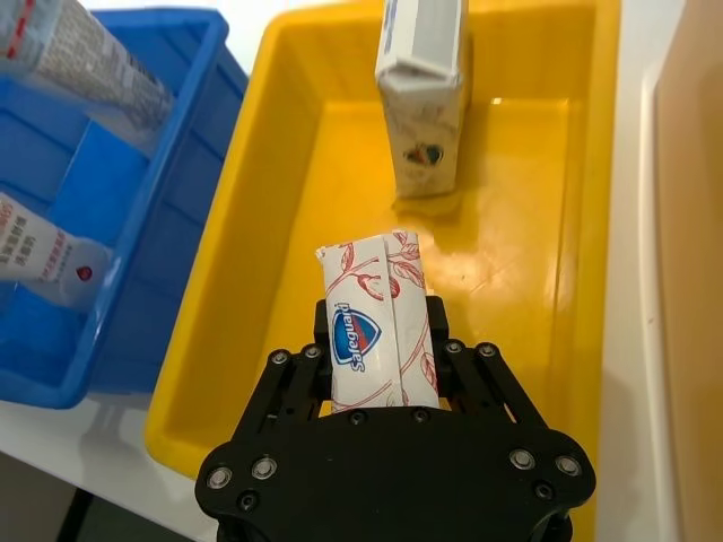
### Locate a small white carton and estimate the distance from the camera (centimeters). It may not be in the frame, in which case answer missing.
<372, 305>, 15.4 centimeters

